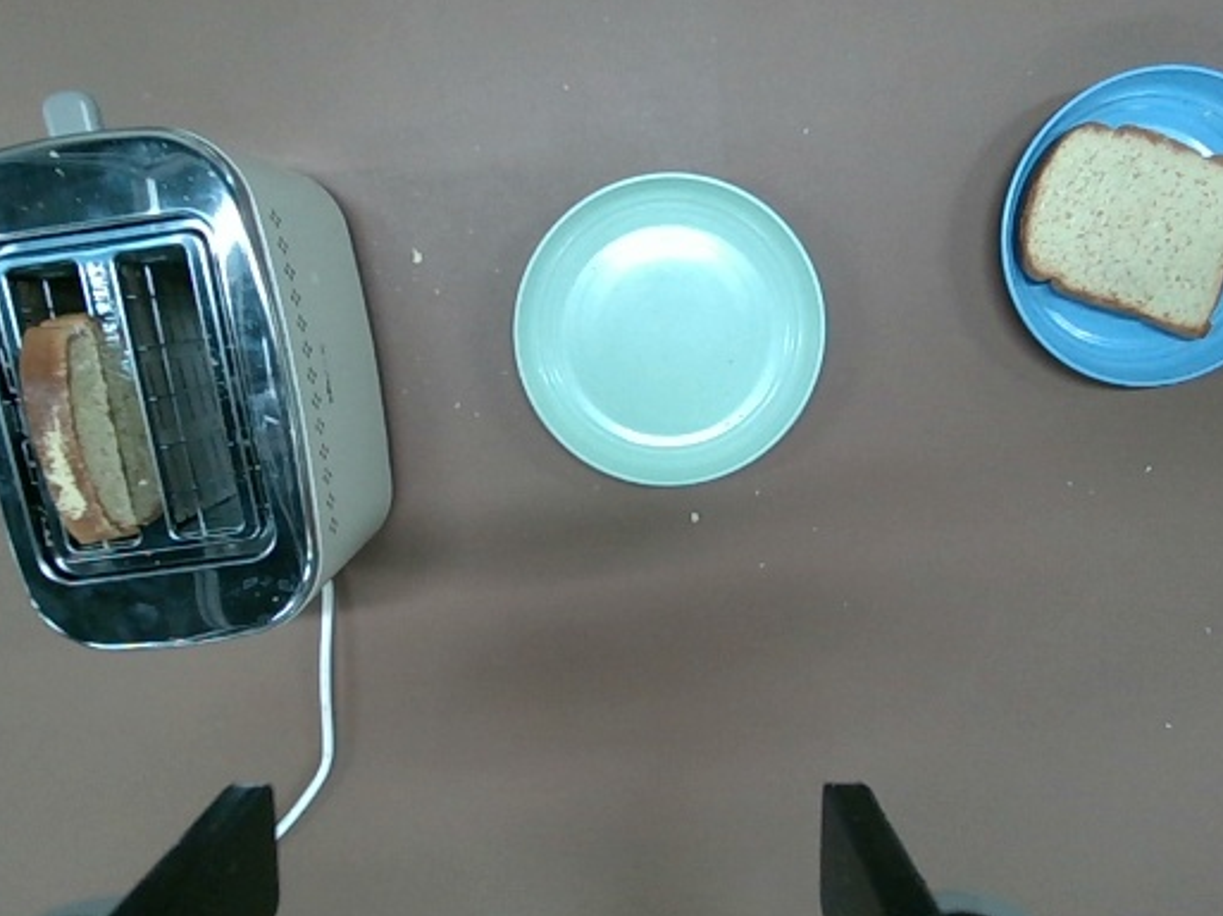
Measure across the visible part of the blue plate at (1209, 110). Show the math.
True size ≈ 19.9 cm
Edges: (1158, 67), (1158, 385)
Apparent size = 385 - 67 = 318 px
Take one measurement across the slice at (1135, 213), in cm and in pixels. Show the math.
True size ≈ 11.0 cm
Edges: (1102, 307), (1163, 136)
Apparent size = √((1163 - 1102)² + (307 - 136)²) = 182 px
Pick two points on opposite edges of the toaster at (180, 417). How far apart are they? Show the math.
True size ≈ 24.4 cm
Edges: (119, 129), (227, 636)
Apparent size = √((227 - 119)² + (636 - 129)²) = 518 px
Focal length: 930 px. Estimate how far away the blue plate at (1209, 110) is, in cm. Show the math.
Depth = focal length · true size / apparent size = 930 · 19.9 / 318 = 58.2 cm
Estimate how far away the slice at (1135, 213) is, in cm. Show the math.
Depth = focal length · true size / apparent size = 930 · 11.0 / 182 = 56.2 cm
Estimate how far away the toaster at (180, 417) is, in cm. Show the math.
Depth = focal length · true size / apparent size = 930 · 24.4 / 518 = 43.8 cm
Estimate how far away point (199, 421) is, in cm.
49.8
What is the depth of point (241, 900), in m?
0.136
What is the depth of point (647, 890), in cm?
69.0
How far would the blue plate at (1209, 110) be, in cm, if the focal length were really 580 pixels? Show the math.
Depth = focal length · true size / apparent size = 580 · 19.9 / 318 = 36.3 cm
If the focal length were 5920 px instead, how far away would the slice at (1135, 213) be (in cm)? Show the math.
Depth = focal length · true size / apparent size = 5920 · 11.0 / 182 = 357.8 cm
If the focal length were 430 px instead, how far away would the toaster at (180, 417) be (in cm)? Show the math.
Depth = focal length · true size / apparent size = 430 · 24.4 / 518 = 20.3 cm
